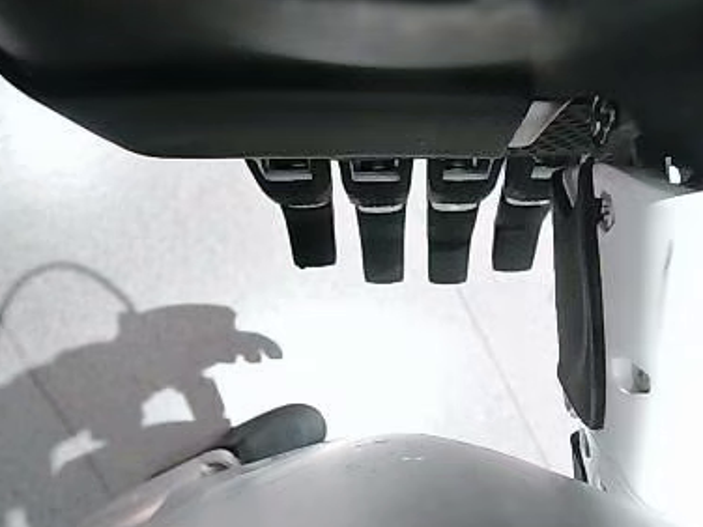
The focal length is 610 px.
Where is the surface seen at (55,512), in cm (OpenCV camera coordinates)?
(-27.7, 23.6, 59.1)

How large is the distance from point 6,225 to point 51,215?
1.54 inches

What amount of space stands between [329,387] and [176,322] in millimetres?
168

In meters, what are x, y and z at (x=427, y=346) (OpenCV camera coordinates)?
(0.084, 0.093, 0.672)

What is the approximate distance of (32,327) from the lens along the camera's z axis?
0.614 metres

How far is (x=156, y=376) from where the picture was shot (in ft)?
2.048

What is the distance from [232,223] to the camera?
0.659 metres

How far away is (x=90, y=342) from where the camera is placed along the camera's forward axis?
2.034 feet

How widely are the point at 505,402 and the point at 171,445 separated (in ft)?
1.184

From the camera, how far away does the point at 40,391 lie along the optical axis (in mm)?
606

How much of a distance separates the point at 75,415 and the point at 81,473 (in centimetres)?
5.5

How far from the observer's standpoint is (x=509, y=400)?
679 millimetres

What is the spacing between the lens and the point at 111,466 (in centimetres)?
60.5

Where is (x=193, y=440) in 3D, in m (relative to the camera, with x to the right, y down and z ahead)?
(-0.158, 0.178, 0.621)

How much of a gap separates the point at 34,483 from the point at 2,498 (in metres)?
0.028

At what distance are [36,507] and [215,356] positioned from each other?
210 millimetres

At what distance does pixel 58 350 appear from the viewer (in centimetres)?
61.5

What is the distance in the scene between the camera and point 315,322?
65.7 cm
